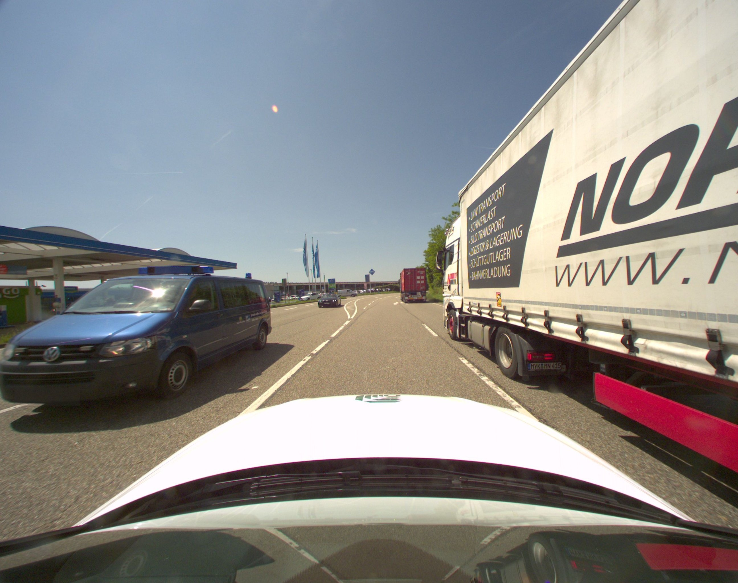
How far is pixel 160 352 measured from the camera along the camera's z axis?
4164 millimetres

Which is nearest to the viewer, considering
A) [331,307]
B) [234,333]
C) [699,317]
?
[699,317]

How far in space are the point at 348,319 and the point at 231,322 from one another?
950 cm

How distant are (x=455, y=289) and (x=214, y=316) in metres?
6.03

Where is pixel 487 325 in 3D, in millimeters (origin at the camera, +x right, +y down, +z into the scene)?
(2320, 724, 5660)

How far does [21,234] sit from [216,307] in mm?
18442

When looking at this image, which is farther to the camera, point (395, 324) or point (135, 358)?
point (395, 324)

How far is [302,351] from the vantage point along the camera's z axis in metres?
6.99

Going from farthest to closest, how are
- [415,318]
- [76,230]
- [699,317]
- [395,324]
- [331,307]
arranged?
[331,307]
[76,230]
[415,318]
[395,324]
[699,317]

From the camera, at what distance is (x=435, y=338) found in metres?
8.68

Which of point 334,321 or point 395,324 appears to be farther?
point 334,321

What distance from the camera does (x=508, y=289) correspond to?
4.42m

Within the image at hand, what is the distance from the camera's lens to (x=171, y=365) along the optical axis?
4.28 m

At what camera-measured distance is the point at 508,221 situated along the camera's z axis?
14.2 feet

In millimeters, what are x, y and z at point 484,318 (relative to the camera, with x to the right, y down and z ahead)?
(2187, 552, 5459)

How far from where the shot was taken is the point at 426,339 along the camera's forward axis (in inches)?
348

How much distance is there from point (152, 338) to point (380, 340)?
5512 millimetres

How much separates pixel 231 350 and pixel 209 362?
2.57 ft

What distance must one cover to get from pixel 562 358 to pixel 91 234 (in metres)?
26.0

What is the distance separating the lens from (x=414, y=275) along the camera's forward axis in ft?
99.2

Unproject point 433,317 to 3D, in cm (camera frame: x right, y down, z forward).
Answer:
(334, 153, 1545)

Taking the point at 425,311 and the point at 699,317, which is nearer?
the point at 699,317

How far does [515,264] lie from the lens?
13.4 feet
